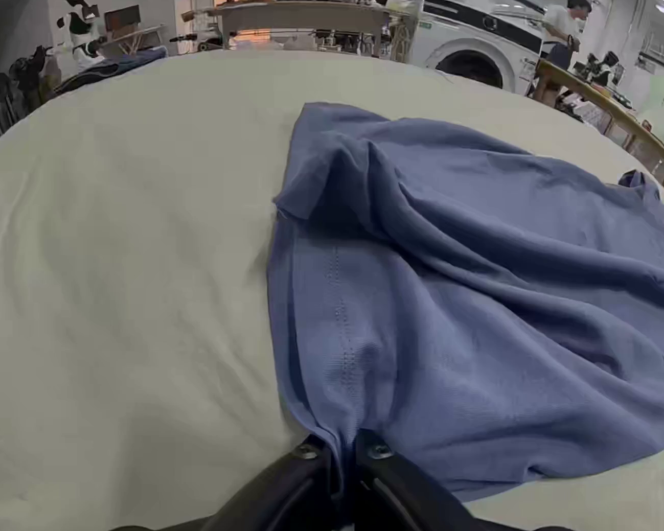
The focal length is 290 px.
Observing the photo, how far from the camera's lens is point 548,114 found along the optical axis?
0.599 meters

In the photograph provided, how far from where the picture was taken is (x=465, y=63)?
1.042m

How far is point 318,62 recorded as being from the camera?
20.21 inches

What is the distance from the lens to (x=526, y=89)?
1051mm

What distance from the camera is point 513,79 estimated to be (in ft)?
3.368

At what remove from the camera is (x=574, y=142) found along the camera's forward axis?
1.463 ft

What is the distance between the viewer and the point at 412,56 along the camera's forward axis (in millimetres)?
1042
